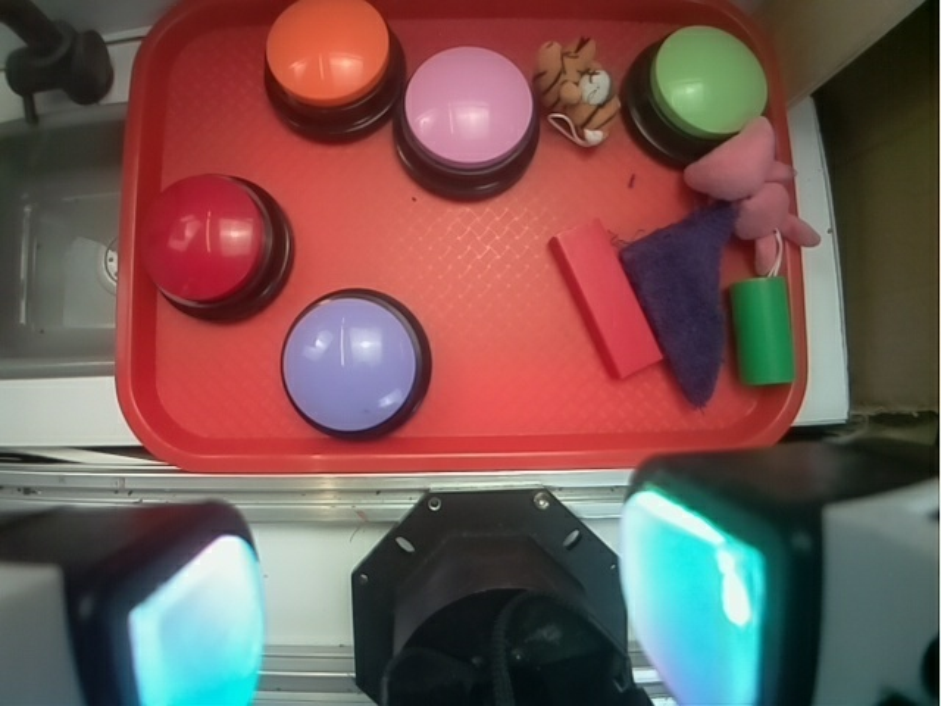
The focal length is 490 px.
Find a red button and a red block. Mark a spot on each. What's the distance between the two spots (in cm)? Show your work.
Red button: pixel (215, 243), depth: about 25.5 cm
Red block: pixel (606, 297), depth: about 27.4 cm
Offset in the image plane: about 21.6 cm
Depth offset = 27.4 - 25.5 = 1.9 cm
Straight-line distance = sqrt(offset in the image plane^2 + depth offset^2) = sqrt(21.6^2 + 1.9^2) = 21.7 cm
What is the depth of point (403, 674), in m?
0.19
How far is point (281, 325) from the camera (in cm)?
28.7
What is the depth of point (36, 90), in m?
0.28
